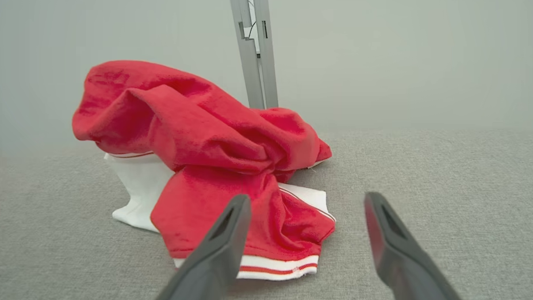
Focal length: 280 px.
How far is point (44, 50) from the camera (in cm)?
68.9
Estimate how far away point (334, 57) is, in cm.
64.9
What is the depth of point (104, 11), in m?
0.631
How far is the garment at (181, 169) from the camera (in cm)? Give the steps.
Physical size ≈ 21.7 cm
Endpoints: (72, 129), (334, 225)
Size in pixels = √((334 - 72)² + (225 - 129)²) = 279 px
Depth = focal length × physical size / size in pixels = 280 × 21.7 / 279 = 21.8 cm
